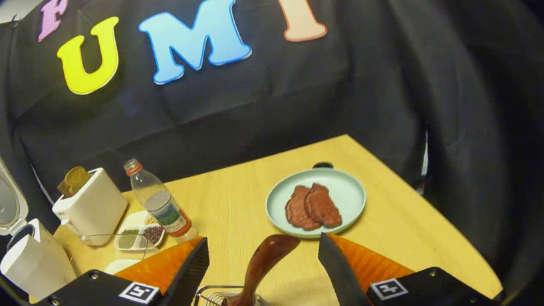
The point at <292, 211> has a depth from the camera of 40.2 cm.
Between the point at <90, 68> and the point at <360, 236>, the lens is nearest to the point at <360, 236>.
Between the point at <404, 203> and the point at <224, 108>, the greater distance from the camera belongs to the point at <224, 108>.
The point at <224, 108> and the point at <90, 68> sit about 59.3 cm from each other.
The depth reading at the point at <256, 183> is 55.8 cm.
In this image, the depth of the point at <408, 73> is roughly 63.3 cm.
